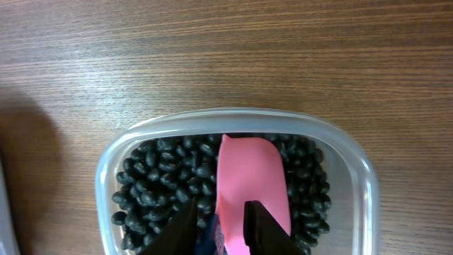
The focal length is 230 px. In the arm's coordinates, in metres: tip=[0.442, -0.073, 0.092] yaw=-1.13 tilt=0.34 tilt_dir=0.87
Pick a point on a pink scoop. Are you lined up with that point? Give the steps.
Pink scoop: pixel (250, 174)
Going straight down, the gripper lands at: (231, 188)
Offset right in the image ≈ 0.011 m
Offset up in the image ≈ 0.006 m
Image right, in the arm's axes = (cos(yaw), sin(yaw)) = (cos(-1.13), sin(-1.13)) = (0.427, -0.904)
Image up, in the arm's axes = (-sin(yaw), cos(yaw)) = (0.904, 0.427)
Move = offset right × image right + offset up × image up = 0.011 × (0.427, -0.904) + 0.006 × (0.904, 0.427) = (0.010, -0.007) m
Target = tip + move = (0.442, -0.073) + (0.010, -0.007) = (0.452, -0.080) m
Length of the move = √(0.010² + (-0.007)²) = 0.012 m
Lined up (within 0.02 m)? 0.012 < 0.02, so yes
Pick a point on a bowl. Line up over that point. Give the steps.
Bowl: pixel (356, 184)
Going straight down, the gripper lands at: (231, 188)
Offset right in the image ≈ 0.064 m
Offset up in the image ≈ 0.003 m
Image right, in the arm's axes = (cos(yaw), sin(yaw)) = (cos(-1.13), sin(-1.13)) = (0.427, -0.904)
Image up, in the arm's axes = (-sin(yaw), cos(yaw)) = (0.904, 0.427)
Move = offset right × image right + offset up × image up = 0.064 × (0.427, -0.904) + 0.003 × (0.904, 0.427) = (0.030, -0.057) m
Target = tip + move = (0.442, -0.073) + (0.030, -0.057) = (0.472, -0.130) m
Length of the move = √(0.030² + (-0.057)²) = 0.064 m
Lined up before moving (within 0.02 m)? 0.064 ≥ 0.02, so no
